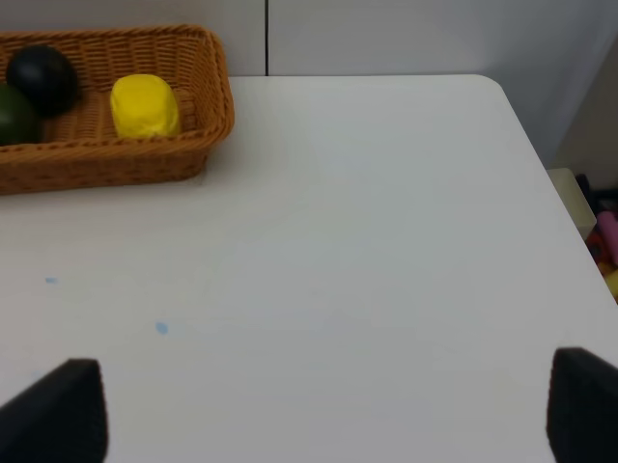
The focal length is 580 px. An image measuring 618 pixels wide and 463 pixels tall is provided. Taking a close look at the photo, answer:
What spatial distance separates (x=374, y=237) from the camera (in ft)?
1.69

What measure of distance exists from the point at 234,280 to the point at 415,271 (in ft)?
0.50

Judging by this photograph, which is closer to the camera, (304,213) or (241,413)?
(241,413)

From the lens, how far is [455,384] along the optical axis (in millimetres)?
419

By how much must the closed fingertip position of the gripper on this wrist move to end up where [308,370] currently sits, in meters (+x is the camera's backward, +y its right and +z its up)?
(-0.300, -0.004, -0.067)

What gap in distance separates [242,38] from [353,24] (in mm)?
123

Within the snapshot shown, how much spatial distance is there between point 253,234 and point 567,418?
41.1 centimetres

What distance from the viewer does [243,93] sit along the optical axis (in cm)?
65.7

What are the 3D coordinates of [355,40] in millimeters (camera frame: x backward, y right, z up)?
(-658, 54, 219)

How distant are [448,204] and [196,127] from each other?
261 millimetres

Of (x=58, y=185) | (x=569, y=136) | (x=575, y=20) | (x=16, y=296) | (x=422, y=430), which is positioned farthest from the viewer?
(x=569, y=136)

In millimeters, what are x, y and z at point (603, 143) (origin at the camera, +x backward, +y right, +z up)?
(-815, 409, 127)

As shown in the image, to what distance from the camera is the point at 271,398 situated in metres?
0.40

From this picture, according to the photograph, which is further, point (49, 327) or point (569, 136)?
point (569, 136)

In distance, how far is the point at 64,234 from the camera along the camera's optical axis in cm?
49.9

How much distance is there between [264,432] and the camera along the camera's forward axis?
387 mm

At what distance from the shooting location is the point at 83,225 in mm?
507

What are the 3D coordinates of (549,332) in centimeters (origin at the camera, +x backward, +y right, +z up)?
(-45.5, 18.7, -7.5)

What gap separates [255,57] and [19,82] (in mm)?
245

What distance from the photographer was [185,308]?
0.45 metres

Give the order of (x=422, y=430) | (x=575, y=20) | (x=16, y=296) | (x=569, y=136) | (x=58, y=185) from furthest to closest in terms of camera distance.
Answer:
1. (x=569, y=136)
2. (x=575, y=20)
3. (x=58, y=185)
4. (x=16, y=296)
5. (x=422, y=430)

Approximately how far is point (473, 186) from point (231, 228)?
238 mm

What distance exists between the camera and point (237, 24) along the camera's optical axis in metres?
0.63

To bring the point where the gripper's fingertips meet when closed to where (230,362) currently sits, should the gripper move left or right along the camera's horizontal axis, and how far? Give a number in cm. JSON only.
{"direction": "left", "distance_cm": 6.1}

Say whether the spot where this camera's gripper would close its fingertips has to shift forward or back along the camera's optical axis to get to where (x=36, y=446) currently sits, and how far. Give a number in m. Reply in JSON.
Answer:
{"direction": "back", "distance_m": 0.027}

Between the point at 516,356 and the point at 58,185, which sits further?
the point at 58,185

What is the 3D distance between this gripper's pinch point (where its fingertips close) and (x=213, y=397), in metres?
0.30
